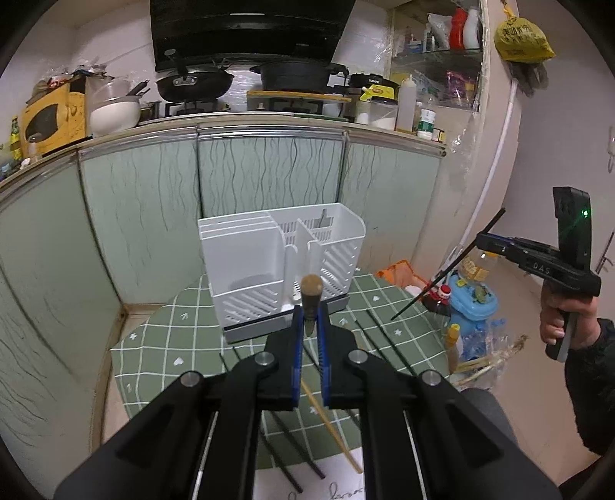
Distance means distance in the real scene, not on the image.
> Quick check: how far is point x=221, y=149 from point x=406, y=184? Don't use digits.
Sixty-six centimetres
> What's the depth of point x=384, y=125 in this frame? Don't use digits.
Seventy-two centimetres
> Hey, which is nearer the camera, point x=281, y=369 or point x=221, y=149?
Point x=281, y=369
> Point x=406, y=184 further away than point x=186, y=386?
Yep
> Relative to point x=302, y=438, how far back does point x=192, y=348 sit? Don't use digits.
Nine centimetres
